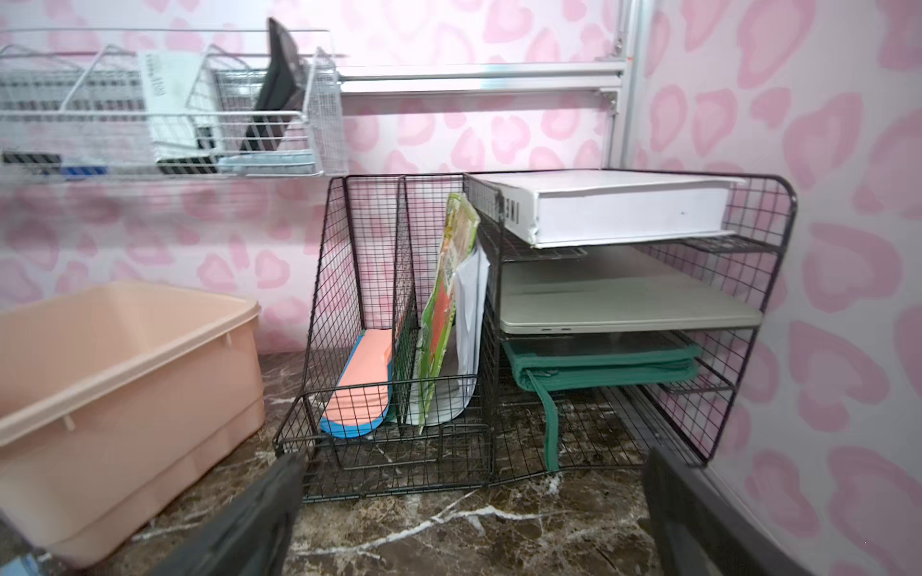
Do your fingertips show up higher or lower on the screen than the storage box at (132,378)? lower
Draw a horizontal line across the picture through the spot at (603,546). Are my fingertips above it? yes
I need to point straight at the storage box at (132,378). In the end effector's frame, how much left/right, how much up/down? 25.4 centimetres left and 7.9 centimetres down
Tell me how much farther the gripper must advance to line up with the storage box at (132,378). 12.8 centimetres
